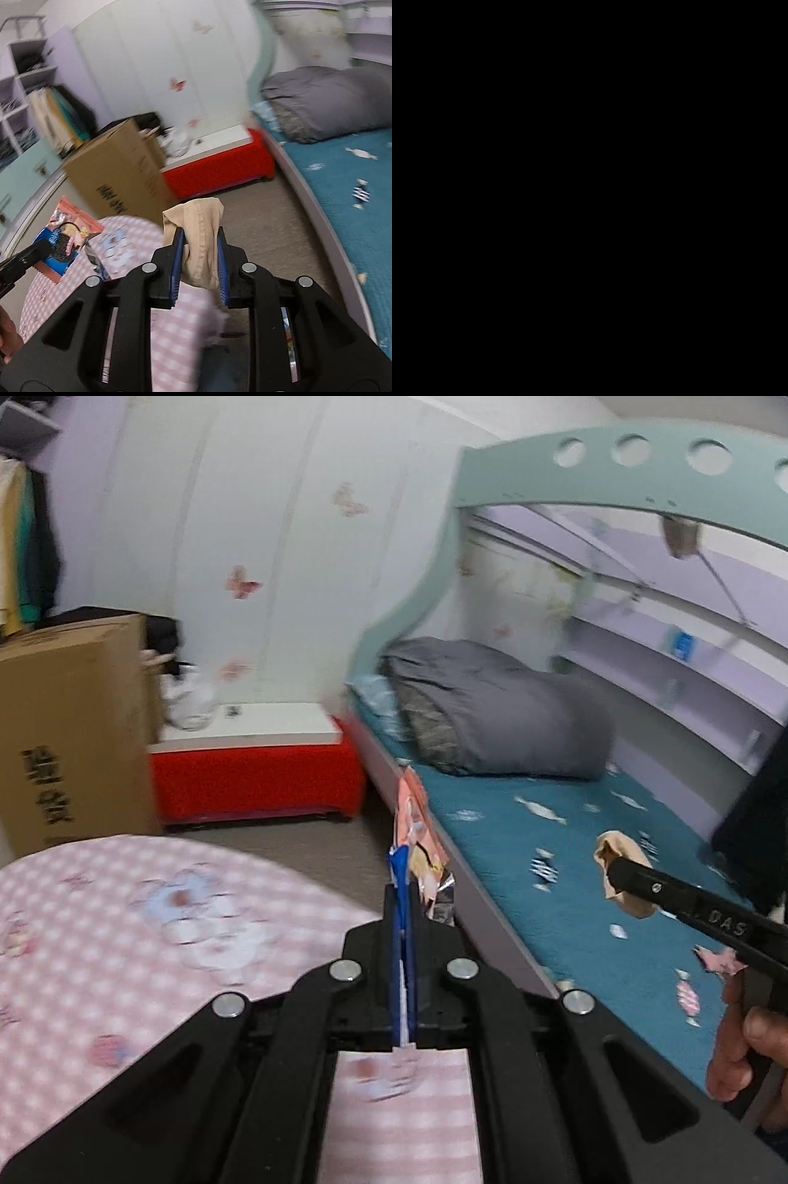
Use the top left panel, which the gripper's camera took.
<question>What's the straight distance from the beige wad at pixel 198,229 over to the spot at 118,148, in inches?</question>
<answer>Approx. 35.0 in</answer>
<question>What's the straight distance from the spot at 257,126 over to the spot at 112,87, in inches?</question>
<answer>Approx. 49.3 in</answer>
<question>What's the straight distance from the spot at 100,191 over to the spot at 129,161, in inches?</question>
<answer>Approx. 11.2 in</answer>
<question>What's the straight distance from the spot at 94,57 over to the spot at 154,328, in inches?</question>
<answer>Approx. 69.3 in</answer>
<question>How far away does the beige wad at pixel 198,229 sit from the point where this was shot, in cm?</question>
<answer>Approx. 11.1 cm</answer>
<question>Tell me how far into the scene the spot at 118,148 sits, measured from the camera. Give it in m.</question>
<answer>Approx. 0.866 m</answer>
